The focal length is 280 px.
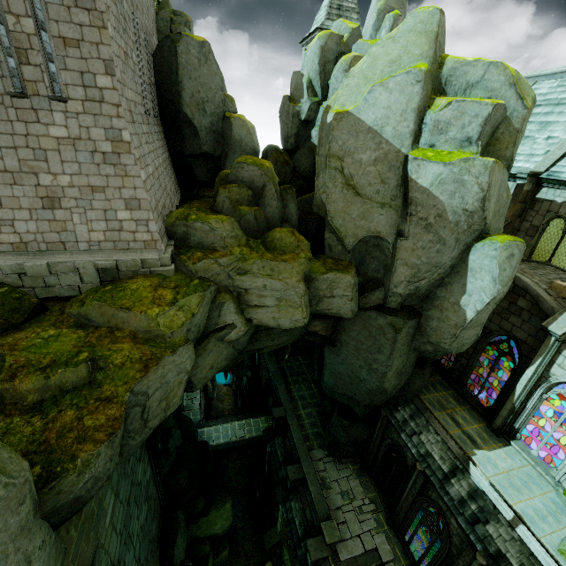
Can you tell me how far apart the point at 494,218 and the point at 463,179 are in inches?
104

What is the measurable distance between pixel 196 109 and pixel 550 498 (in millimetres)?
25773

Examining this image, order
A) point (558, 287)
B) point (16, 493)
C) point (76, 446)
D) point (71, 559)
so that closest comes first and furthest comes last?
point (16, 493), point (76, 446), point (71, 559), point (558, 287)

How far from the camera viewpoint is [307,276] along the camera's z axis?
39.3 ft

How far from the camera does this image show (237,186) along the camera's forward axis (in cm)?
1366

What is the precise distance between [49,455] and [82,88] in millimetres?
9646

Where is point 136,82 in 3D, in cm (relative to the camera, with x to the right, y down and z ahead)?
(-590, -807, 1140)

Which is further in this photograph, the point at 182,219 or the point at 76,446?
the point at 182,219

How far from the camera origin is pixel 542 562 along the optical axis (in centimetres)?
1006

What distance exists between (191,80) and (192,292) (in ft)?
45.6

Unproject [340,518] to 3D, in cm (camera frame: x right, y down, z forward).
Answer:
(342, 1392, 1672)

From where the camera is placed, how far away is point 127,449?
7.00 m

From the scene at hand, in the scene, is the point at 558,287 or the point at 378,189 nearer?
the point at 378,189

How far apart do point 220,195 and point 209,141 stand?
7002 millimetres

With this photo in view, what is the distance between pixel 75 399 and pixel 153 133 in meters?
12.8

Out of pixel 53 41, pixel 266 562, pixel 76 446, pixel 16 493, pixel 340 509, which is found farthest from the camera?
pixel 266 562

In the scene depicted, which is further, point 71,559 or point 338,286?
point 338,286

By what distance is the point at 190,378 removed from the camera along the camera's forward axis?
9.86 meters

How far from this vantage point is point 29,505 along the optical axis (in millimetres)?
4477

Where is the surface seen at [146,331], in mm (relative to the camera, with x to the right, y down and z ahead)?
(-4013, 1416, 8312)

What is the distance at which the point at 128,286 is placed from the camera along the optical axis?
945 cm

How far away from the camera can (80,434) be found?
5.68 m

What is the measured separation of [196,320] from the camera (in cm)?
948
